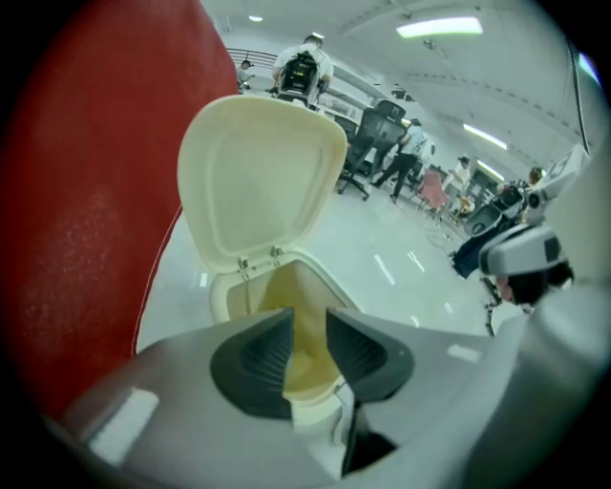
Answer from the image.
Relative to the camera, point 389,301 sits at a depth of 29.6 inches.
Relative to the camera, point 183,238 sits at a depth of 25.5 inches.
Relative to the camera, point 378,208 sits at a depth of 69.6 inches.
Relative to the camera, point 404,125 sits at a depth of 41.8 inches.
Relative to the camera, point 427,248 sits at a depth of 56.0 inches.
Relative to the camera, point 345,226 sits at a depth of 46.4 inches.
Relative to the camera, point 434,226 sits at a depth of 86.3 inches.
